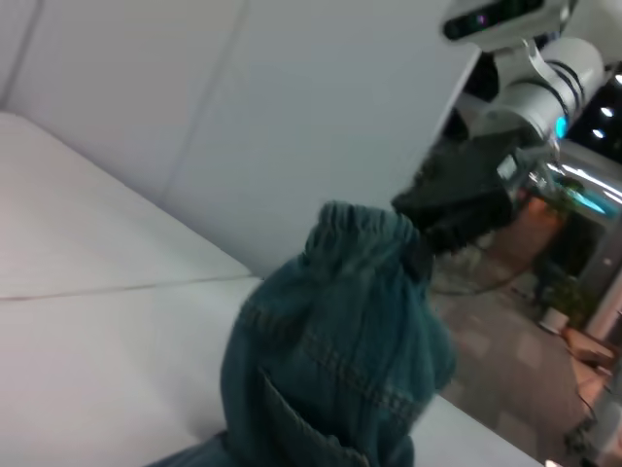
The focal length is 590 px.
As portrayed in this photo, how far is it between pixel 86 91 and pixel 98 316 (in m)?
0.681

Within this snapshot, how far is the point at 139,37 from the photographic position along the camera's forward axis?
1.081m

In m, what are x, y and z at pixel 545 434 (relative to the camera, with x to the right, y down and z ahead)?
(1.293, 1.060, 3.205)

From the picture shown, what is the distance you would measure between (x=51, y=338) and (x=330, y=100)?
0.614 m

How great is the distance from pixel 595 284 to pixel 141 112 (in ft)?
17.798

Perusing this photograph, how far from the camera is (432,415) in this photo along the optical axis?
2.486 feet

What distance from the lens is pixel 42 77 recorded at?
1.143 meters

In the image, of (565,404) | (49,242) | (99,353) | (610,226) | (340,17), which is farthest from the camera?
(610,226)

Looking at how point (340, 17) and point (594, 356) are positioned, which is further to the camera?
point (594, 356)

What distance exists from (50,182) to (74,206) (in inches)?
3.27

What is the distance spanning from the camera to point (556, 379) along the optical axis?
4.407 meters

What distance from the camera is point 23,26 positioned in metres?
1.132

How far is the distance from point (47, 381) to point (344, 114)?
653 mm

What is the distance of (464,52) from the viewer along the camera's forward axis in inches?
35.69

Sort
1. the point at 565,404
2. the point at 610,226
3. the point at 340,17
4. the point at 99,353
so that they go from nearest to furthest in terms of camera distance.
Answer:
1. the point at 99,353
2. the point at 340,17
3. the point at 565,404
4. the point at 610,226

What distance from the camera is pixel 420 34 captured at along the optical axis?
92.2 centimetres

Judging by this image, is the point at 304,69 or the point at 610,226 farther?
the point at 610,226

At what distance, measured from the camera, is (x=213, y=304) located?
74.3 cm

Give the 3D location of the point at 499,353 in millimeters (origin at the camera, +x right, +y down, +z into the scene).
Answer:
(1407, 845, 4309)

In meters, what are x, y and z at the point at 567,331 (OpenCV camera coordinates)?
(2.549, 0.918, 5.801)

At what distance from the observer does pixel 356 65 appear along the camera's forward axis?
953 mm

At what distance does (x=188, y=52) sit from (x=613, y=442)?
1.752 meters

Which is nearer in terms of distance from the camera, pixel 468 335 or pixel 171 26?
pixel 171 26
